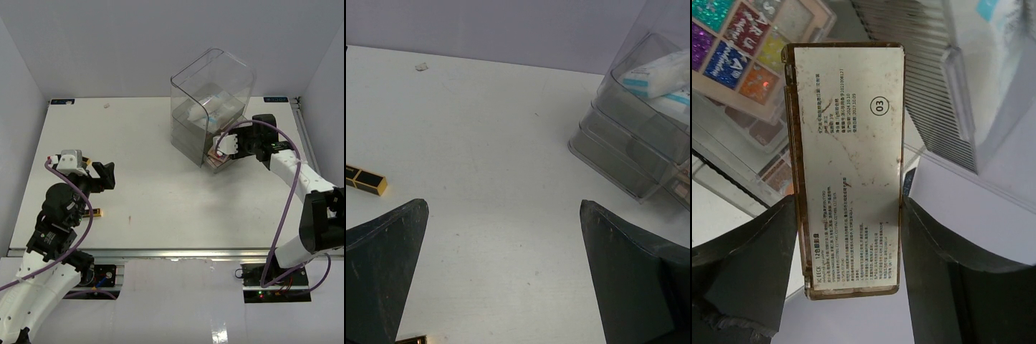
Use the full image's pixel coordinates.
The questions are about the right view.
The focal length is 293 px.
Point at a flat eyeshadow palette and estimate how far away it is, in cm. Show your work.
Pixel: (847, 166)
Endpoints: (843, 43), (849, 297)
Apparent span = √((849 − 843)² + (297 − 43)²) = 254 px
Physical span ≈ 12.2 cm
Depth = focal length × physical span / apparent span = 293 × 12.2 / 254 = 14.1 cm
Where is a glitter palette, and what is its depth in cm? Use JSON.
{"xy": [735, 39], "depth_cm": 13.2}
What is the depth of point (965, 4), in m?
0.124
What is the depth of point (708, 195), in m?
0.244
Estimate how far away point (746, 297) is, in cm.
8.1
